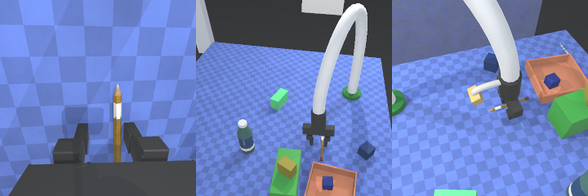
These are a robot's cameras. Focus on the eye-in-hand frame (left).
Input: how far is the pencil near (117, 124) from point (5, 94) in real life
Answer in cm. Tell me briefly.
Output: Roughly 12.2 cm.
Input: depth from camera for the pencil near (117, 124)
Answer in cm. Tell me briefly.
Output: 14.4 cm.
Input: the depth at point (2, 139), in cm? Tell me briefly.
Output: Depth: 14.8 cm.
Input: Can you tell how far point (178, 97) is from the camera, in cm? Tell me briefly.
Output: About 14.8 cm.
